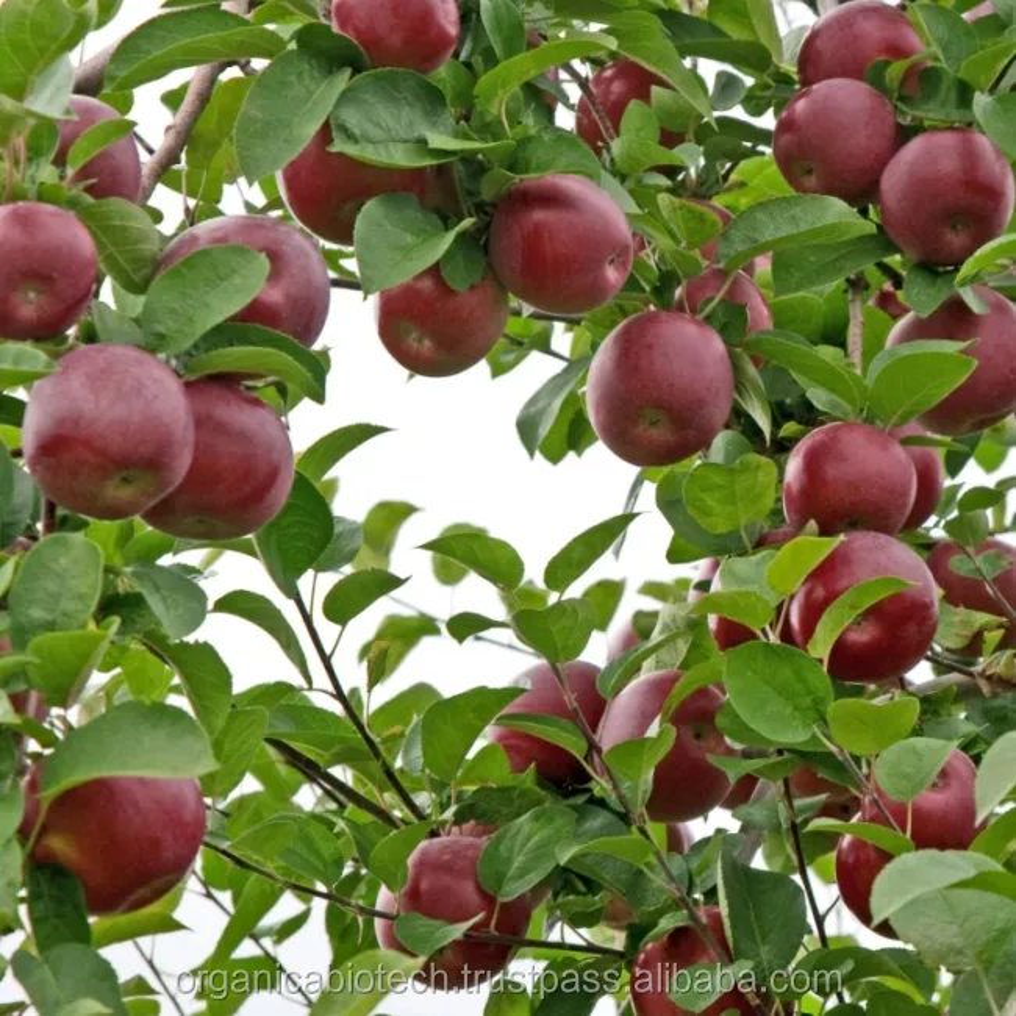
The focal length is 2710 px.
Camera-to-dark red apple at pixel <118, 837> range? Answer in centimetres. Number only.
114
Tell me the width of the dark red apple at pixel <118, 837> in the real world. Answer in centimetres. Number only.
8
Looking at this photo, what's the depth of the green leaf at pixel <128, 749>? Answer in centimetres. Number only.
107
